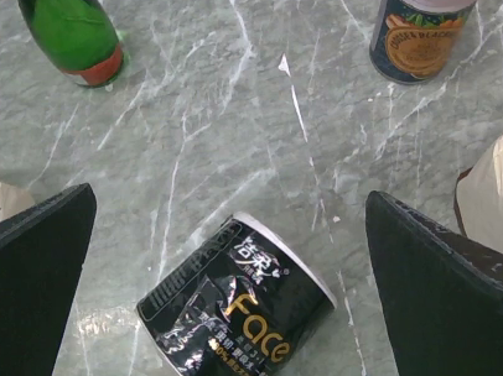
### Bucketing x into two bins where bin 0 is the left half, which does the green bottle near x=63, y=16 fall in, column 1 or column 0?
column 0

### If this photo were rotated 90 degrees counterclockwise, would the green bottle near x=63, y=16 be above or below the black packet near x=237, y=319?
below

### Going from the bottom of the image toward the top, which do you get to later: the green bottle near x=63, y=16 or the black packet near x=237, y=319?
the green bottle

